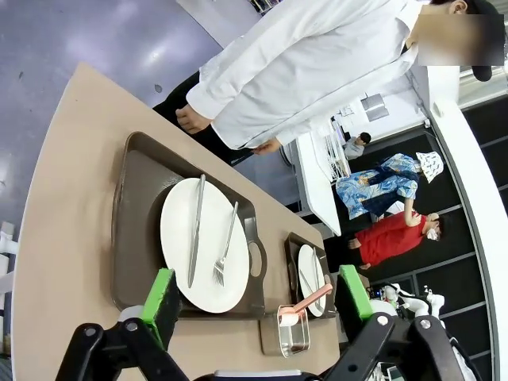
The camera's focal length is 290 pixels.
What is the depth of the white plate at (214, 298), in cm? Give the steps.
Real size ≈ 25.1 cm
Edges: (187, 178), (221, 311)
Size in pixels = √((221 - 187)² + (311 - 178)²) = 137 px
Depth = focal length × real size / size in pixels = 290 × 25.1 / 137 = 53.1 cm
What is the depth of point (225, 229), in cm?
59.5
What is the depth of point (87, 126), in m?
0.374
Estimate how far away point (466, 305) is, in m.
3.543
